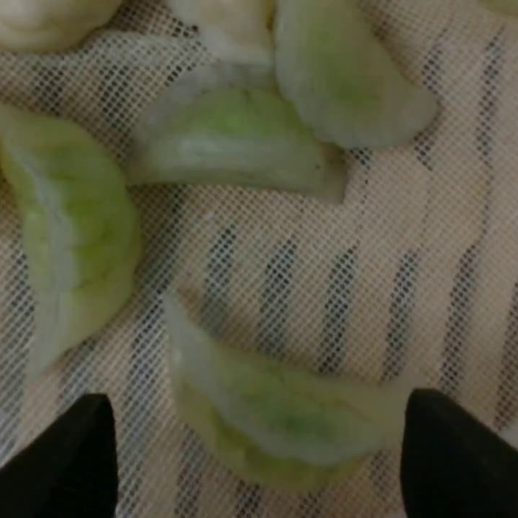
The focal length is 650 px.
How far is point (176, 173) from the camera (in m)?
0.132
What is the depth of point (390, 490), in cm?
15.4
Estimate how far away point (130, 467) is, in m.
0.147
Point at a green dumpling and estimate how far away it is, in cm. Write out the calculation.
Position in the image: (277, 426)
Opposite edges: (169, 371), (385, 449)
Apparent span = sqrt((385 - 169)^2 + (449 - 371)^2) = 230 px
Real span ≈ 5.2 cm
Depth = focal length * real span / apparent span = 650 * 5.2 / 230 = 14.7 cm
